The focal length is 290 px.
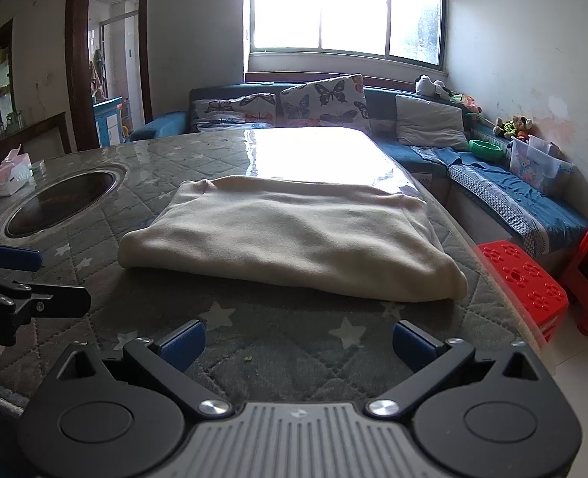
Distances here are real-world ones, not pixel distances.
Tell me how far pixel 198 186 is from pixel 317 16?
2.923 metres

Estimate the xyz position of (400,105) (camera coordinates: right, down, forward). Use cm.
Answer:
(81.4, -103.2, 195.1)

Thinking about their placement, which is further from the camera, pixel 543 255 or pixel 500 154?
pixel 500 154

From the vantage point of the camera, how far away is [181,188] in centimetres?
30.9

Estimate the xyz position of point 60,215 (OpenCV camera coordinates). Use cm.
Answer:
(-35.2, -4.0, 33.0)

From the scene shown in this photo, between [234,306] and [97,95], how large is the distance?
4.182 metres

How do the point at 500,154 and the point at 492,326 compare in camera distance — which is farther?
the point at 500,154

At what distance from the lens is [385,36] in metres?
2.359

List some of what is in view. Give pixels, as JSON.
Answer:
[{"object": "tissue box", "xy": [10, 174]}]

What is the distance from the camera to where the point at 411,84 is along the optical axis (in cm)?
232.7

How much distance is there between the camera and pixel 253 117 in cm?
188.3

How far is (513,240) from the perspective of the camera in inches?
41.29

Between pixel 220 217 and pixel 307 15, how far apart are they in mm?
2975

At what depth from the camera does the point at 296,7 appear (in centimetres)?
219.0

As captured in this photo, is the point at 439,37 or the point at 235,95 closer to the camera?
the point at 235,95

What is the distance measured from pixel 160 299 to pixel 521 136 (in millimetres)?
2130

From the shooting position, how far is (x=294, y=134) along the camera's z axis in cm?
62.0

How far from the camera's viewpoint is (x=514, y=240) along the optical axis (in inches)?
41.12
